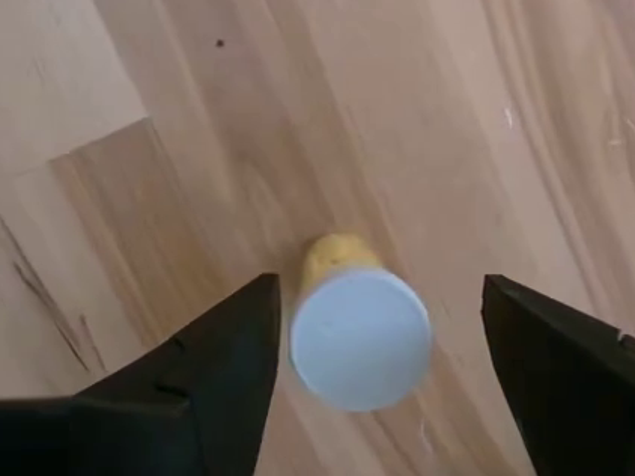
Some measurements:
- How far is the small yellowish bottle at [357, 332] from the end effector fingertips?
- 2.2 centimeters
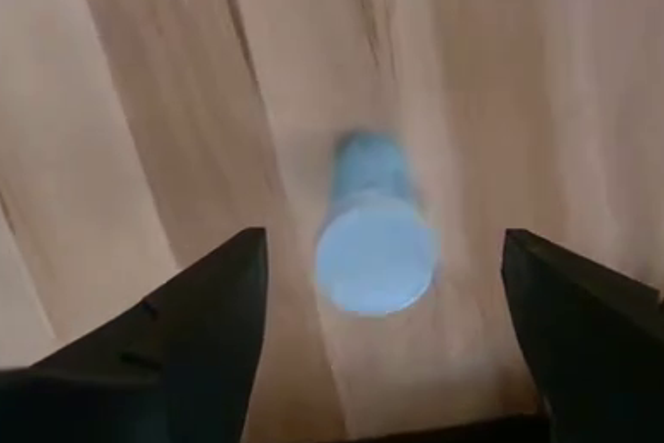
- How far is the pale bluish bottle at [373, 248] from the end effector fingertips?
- 1.2 centimeters
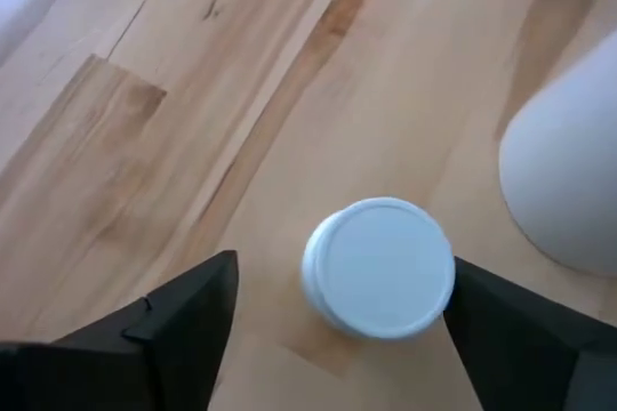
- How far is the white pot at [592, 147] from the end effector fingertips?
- 9.2 centimeters
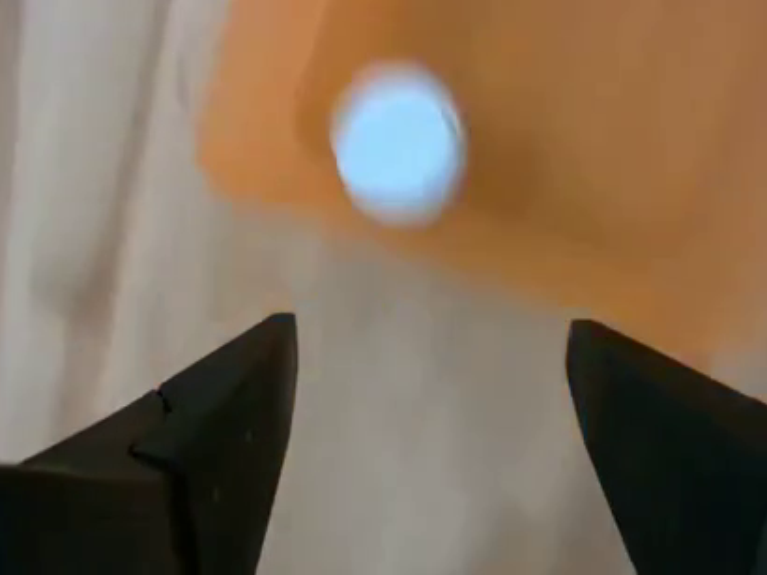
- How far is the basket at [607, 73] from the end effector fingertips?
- 16.0 centimeters
